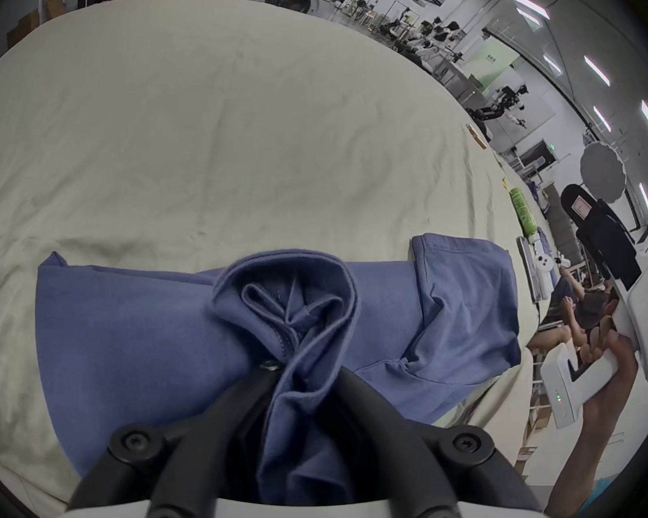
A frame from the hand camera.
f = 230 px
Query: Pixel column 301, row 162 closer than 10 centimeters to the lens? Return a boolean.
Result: false
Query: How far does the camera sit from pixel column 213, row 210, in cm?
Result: 13.1
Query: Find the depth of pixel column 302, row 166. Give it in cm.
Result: 17.7
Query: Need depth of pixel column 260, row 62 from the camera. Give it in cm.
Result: 21.5
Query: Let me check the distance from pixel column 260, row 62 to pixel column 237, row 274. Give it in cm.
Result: 28.7
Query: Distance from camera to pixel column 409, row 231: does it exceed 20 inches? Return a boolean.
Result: false
